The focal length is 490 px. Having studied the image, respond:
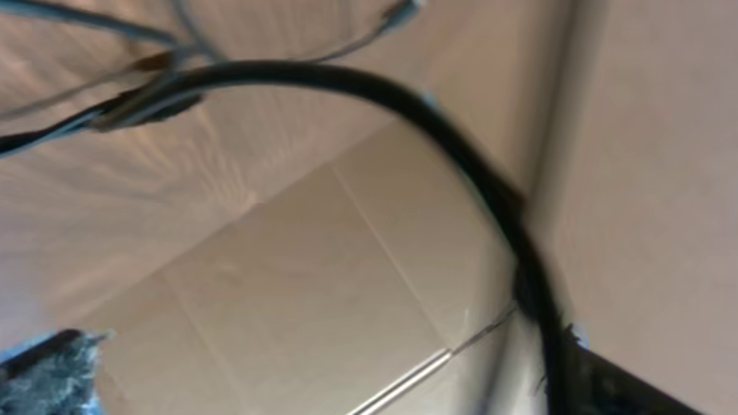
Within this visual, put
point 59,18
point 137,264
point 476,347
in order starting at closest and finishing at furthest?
1. point 59,18
2. point 137,264
3. point 476,347

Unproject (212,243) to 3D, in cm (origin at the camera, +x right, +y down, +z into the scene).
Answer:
(-30.0, 6.8, 92.4)

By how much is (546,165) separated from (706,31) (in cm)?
34.5

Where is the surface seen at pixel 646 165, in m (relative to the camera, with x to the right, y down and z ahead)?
(0.310, -0.047, 0.579)

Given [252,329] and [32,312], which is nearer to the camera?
[32,312]

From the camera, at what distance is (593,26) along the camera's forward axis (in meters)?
0.515

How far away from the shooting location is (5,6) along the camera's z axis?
12.6cm

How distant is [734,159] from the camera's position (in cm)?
48.0

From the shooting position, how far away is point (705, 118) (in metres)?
0.478

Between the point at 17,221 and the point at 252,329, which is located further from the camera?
the point at 252,329

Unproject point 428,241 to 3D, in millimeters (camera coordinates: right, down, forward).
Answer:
(113, 66, 986)

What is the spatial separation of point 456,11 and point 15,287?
463 mm

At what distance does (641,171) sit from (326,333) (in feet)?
1.968

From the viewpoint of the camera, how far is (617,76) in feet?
1.749

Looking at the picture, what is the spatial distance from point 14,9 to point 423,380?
3.105 feet

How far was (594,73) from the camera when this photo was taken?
21.91 inches

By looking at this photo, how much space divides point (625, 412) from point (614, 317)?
0.872 metres

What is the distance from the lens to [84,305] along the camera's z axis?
0.744 m

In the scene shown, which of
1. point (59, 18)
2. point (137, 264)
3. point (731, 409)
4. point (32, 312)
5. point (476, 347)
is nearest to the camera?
point (59, 18)

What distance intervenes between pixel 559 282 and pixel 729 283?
38.1cm

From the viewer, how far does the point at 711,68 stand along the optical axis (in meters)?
0.440

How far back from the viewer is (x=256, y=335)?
92.4cm

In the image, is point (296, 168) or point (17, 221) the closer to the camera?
point (17, 221)
